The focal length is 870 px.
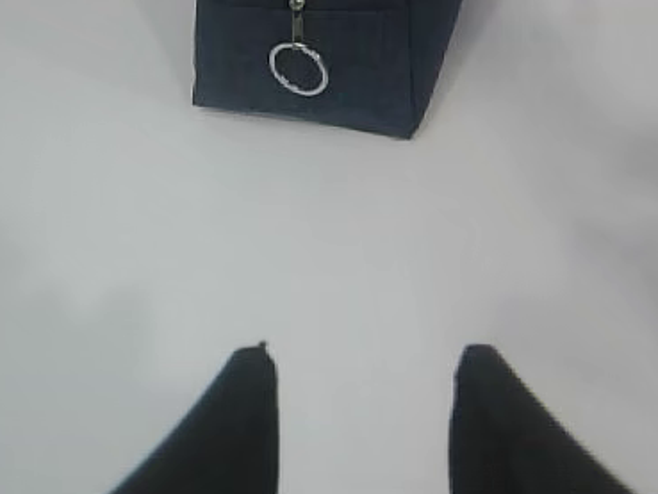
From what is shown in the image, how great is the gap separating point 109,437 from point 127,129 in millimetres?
162

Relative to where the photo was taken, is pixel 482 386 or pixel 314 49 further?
pixel 314 49

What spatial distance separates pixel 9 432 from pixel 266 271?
0.409 feet

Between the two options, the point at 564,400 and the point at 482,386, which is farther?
the point at 564,400

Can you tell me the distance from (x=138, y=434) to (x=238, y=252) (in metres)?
0.093

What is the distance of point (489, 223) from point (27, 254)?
0.217m

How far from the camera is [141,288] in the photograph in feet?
1.316

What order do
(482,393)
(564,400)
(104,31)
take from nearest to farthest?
(482,393)
(564,400)
(104,31)

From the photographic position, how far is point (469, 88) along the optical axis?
0.470 meters

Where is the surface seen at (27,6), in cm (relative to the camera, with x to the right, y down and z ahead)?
(-17.2, -13.7, 49.7)

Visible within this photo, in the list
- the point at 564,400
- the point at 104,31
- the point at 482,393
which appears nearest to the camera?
the point at 482,393

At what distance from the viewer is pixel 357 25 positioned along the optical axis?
0.397 metres

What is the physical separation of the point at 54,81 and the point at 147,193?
93 millimetres

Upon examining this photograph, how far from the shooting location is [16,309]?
0.394m

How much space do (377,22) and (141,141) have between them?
13.7 centimetres

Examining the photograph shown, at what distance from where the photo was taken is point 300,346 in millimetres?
386

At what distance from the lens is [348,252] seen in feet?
1.354

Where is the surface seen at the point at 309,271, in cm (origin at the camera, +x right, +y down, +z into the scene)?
(-0.9, 1.1, 40.7)

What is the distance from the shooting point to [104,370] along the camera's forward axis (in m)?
0.380

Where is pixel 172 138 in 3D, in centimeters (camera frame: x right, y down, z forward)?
(-8.0, -5.6, 44.8)

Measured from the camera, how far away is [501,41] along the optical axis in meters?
0.490

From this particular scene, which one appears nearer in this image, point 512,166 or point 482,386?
point 482,386

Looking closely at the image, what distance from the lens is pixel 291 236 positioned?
417 mm
